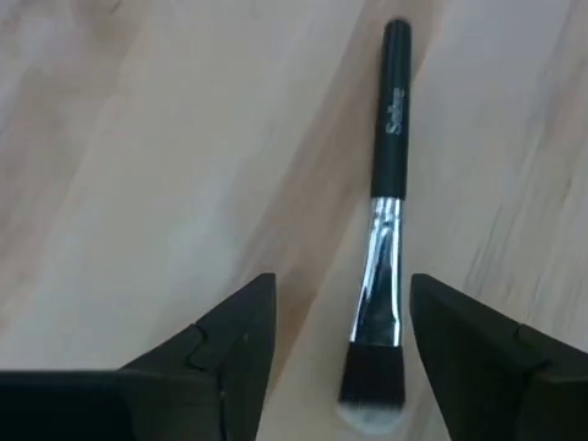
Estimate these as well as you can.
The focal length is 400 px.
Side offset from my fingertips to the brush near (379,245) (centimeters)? 1.3 cm to the right
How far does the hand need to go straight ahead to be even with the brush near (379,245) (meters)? Roughly 0.026 m
